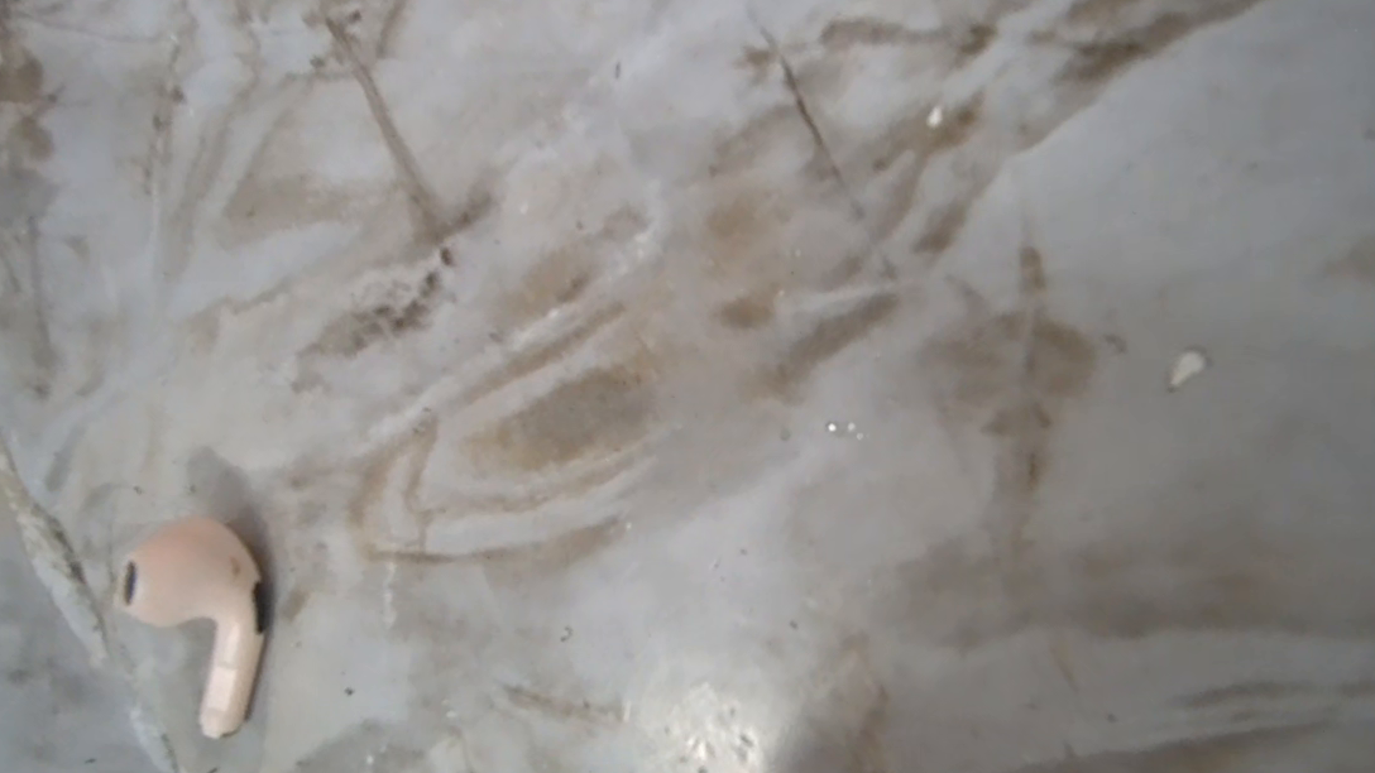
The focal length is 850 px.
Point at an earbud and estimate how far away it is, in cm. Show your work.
Location: (187, 571)
Endpoints: (155, 530), (253, 685)
Apparent size = √((253 - 155)² + (685 - 530)²) = 183 px
True size ≈ 2.7 cm
Distance from the camera = focal length × true size / apparent size = 850 × 2.7 / 183 = 12.5 cm
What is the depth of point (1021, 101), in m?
0.090
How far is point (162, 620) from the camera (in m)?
0.123
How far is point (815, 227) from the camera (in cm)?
9.9
